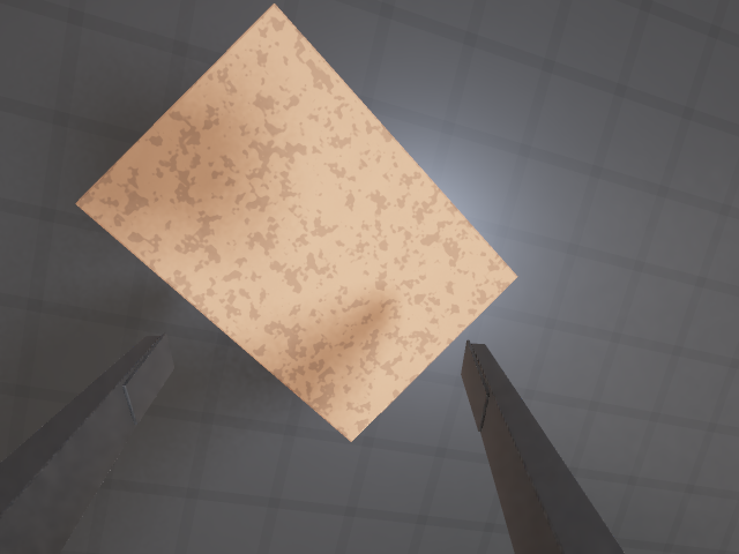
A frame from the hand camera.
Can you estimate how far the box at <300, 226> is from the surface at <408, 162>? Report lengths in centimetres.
It comes to 4.1 cm.
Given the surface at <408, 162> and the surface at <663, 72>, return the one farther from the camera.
the surface at <663, 72>
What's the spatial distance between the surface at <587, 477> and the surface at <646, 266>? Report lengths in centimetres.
Approximately 10.1 cm.
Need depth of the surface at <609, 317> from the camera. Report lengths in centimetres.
Looks like 17.8 cm.
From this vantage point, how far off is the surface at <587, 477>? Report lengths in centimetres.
The surface at <587, 477> sits about 18.9 cm away.
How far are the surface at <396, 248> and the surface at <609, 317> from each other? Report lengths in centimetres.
They're about 10.7 cm apart.
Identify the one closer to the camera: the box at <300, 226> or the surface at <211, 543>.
It's the box at <300, 226>.
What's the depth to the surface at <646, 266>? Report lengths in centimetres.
That's 17.6 cm.
